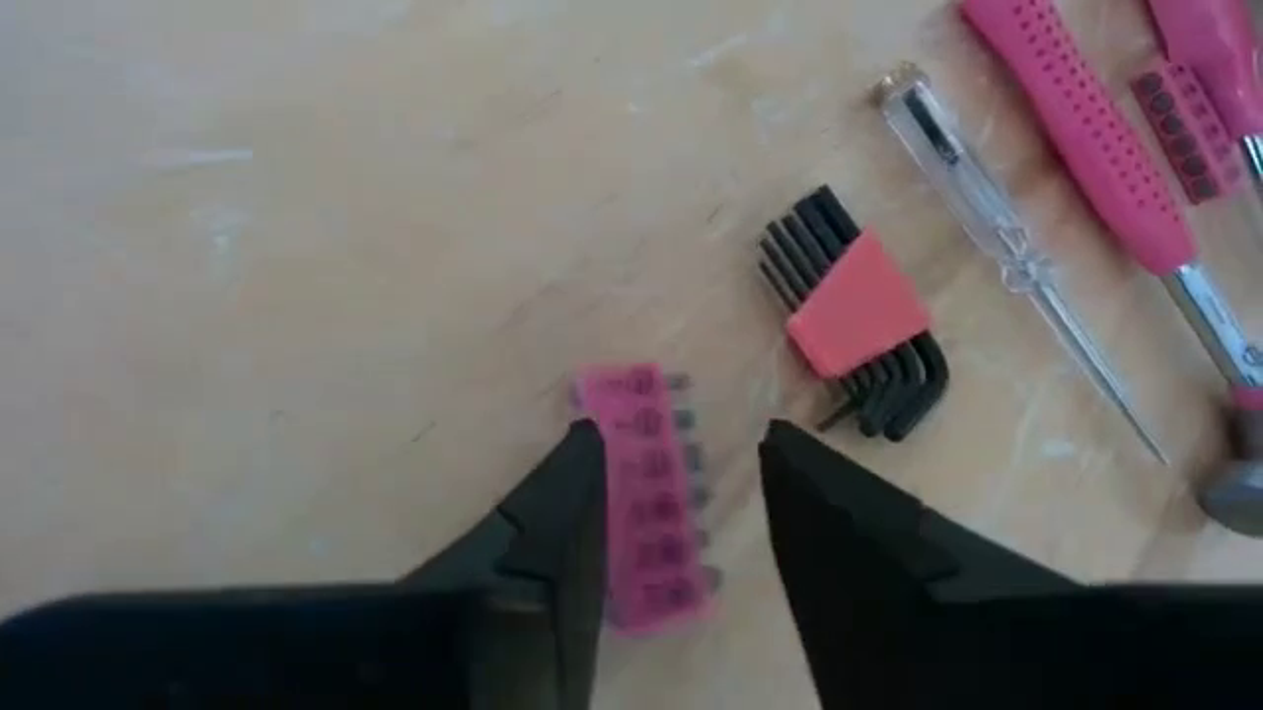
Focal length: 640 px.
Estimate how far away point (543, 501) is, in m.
0.074
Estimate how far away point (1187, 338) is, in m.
0.204
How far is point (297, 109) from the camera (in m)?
0.123
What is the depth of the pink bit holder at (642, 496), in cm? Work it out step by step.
Real span ≈ 4.7 cm
Opposite edges: (628, 366), (666, 622)
Apparent span = √((666 − 628)² + (622 − 366)²) = 259 px
Depth = focal length × real span / apparent span = 640 × 4.7 / 259 = 11.6 cm
